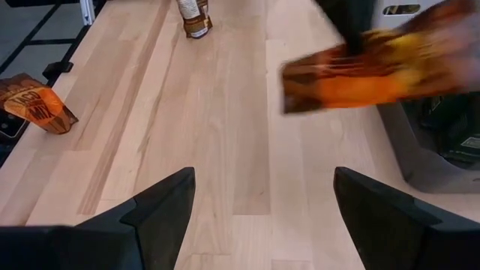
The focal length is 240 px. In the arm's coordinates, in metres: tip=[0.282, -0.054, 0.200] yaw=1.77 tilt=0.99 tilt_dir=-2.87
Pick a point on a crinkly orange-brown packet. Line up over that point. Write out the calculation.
Crinkly orange-brown packet: at (31, 100)
Going straight down, the gripper lands at: (269, 258)
Error right in the picture ≈ -0.330 m
Error up in the picture ≈ 0.196 m
Picture right, in the arm's axes = (cos(yaw), sin(yaw)) = (cos(1.77), sin(1.77)) = (-0.198, 0.980)
Picture up, in the arm's axes = (-sin(yaw), cos(yaw)) = (-0.980, -0.198)
Move = error right × picture right + error up × picture up = -0.330 × (-0.198, 0.980) + 0.196 × (-0.980, -0.198) = (-0.127, -0.362) m
New position = tip + move = (0.282, -0.054) + (-0.127, -0.362) = (0.155, -0.416) m
Length of the move = √((-0.127)² + (-0.362)²) = 0.384 m
Already lined up (within 0.02 m)? 0.384 ≥ 0.02, so no
